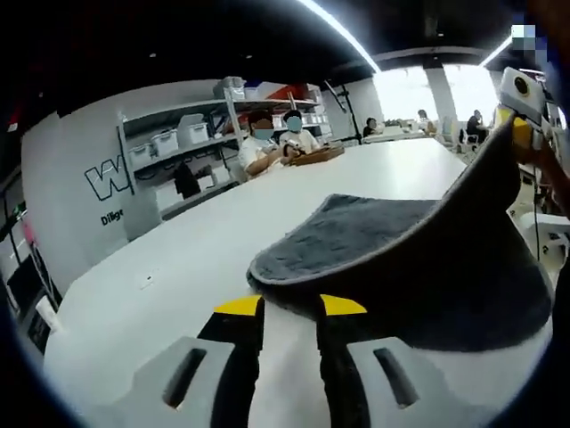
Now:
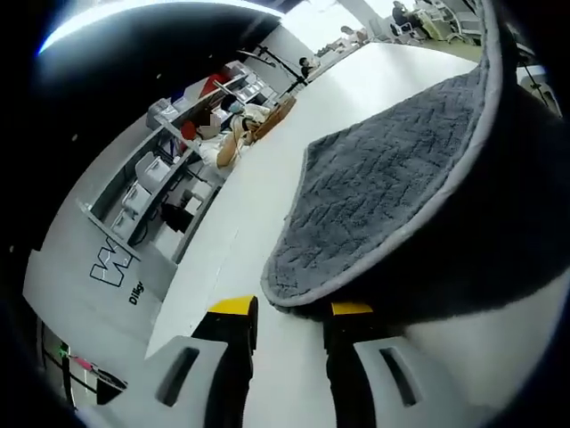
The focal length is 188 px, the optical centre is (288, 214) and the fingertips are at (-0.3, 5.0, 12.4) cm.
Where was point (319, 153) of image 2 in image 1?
[336, 204]
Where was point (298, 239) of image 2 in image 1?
[290, 248]
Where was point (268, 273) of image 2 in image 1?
[260, 258]
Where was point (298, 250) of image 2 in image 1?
[287, 254]
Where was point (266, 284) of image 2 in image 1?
[254, 265]
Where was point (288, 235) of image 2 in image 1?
[283, 243]
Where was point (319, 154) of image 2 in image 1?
[336, 205]
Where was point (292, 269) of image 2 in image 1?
[278, 264]
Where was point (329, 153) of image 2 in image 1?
[343, 208]
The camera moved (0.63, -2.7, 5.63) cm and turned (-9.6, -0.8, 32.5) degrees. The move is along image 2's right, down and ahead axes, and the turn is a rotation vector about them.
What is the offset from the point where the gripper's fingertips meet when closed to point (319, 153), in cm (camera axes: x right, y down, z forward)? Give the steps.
Same point in image 1: (336, 204)
Lens distortion: small
Corrected for the turn = (336, 204) rotated by (9.6, 0.8, -32.5) degrees = (318, 147)
Parallax in y = 147 − 153 = -6 px, too small to triangulate
Depth by eye ≈ 26.6 cm
Right of the camera ≈ 4.6 cm
Down from the camera ≈ -9.0 cm
From the fingertips = (right, down, depth) − fingertips = (4.6, -9.0, 26.6) − (-0.3, 5.0, 12.4) = (4.9, -14.0, 14.2) cm
Between the fingers? no
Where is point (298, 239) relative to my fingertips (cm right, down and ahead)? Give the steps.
Same point in image 1: (290, 248)
Lens distortion: small
Corrected for the turn = (290, 248) rotated by (9.6, 0.8, -32.5) degrees = (302, 211)
Parallax in y = 211 − 239 = -28 px
Pixels from centre = 211 − 214 = -3 px
Depth = (focal length × move down − pixels from centre × move ahead) / parallax = (188 × (-2.7) − (-3) × 5.63) / (-28) = (-507.6 − (-16.89)) / (-28) = -490.71 / (-28) = 17.5 cm
Right of the camera = (x − centre x) × depth / focal length = (298 − 288) × 17.5 / 188 = 0.9 cm
Down from the camera = (y − centre y) × depth / focal length = (239 − 214) × 17.5 / 188 = 2.3 cm
From the fingertips = (right, down, depth) − fingertips = (0.9, 2.3, 17.5) − (-0.3, 5.0, 12.4) = (1.2, -2.7, 5.1) cm
Between the fingers? no
